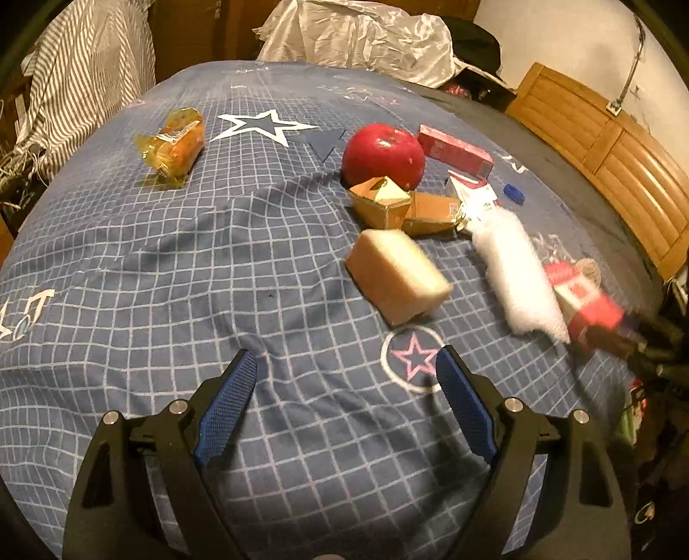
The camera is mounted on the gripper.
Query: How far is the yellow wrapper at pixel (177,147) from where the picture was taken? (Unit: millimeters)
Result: 176 millimeters
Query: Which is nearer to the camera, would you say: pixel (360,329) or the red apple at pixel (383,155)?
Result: pixel (360,329)
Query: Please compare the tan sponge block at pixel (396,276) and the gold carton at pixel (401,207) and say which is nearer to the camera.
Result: the tan sponge block
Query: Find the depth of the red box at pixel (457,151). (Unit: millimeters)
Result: 340 millimeters
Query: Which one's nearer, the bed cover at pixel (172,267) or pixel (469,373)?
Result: pixel (469,373)
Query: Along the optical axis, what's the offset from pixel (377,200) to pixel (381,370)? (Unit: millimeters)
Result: -43 millimeters
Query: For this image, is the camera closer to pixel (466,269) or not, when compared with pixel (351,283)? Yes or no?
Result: no
